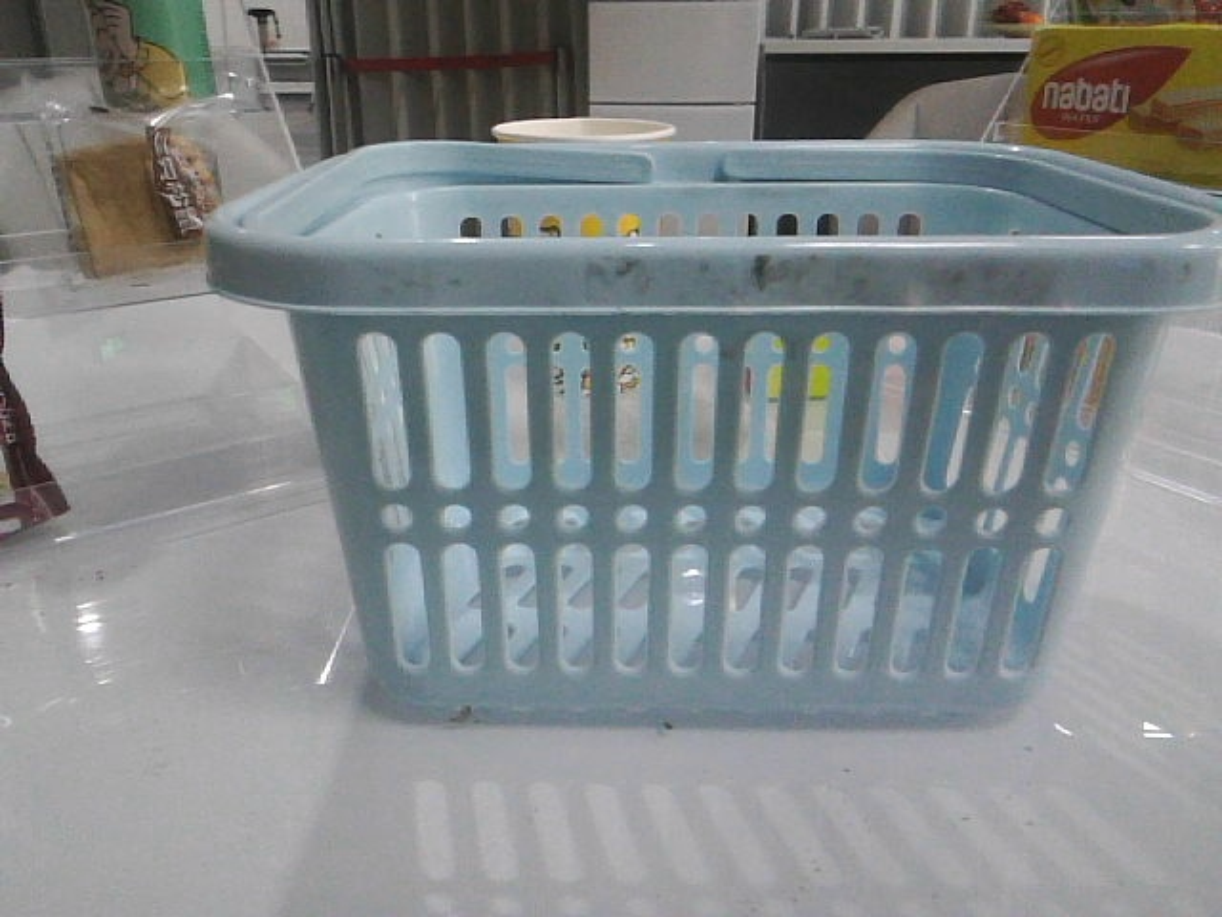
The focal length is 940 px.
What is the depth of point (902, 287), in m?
0.25
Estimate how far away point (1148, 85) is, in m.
0.58
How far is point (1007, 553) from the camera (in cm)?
30.7
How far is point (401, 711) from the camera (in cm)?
35.5
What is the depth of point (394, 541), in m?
0.31
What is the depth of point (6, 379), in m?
0.47
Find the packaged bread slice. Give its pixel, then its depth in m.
(140, 174), 0.532 m
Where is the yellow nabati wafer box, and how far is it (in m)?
(1138, 94), 0.589 m
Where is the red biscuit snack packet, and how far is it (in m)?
(31, 491), 0.465 m
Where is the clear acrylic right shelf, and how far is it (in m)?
(1012, 109), 0.654 m
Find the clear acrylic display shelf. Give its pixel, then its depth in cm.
(153, 421), 61.6 cm
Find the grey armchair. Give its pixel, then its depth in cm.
(976, 106), 165.3 cm
